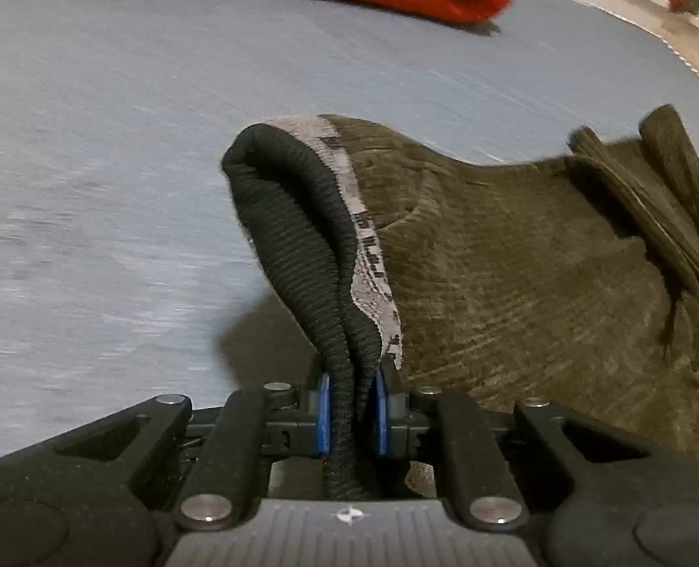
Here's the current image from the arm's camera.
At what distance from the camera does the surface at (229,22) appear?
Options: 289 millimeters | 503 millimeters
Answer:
503 millimeters
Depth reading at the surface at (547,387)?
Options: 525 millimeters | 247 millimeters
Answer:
247 millimeters
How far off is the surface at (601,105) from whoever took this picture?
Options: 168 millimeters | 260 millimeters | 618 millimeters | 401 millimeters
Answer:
618 millimeters
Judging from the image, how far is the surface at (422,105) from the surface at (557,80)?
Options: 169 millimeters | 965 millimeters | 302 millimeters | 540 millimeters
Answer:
302 millimeters
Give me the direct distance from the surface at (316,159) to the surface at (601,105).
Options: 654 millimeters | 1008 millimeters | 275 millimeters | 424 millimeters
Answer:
654 millimeters
